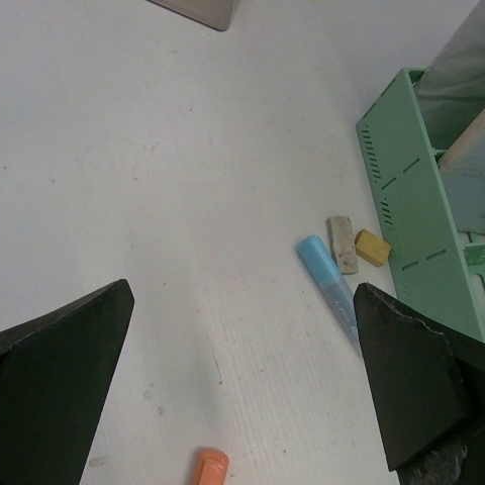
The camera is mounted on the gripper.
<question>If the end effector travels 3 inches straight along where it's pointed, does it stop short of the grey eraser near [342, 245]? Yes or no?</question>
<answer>Yes</answer>
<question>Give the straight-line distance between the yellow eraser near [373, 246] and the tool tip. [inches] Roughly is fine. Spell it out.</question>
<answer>Ten inches</answer>
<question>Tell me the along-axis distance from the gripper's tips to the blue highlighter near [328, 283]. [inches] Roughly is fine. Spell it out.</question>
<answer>Four inches</answer>
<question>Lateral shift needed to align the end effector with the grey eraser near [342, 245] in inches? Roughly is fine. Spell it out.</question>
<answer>Right three inches</answer>
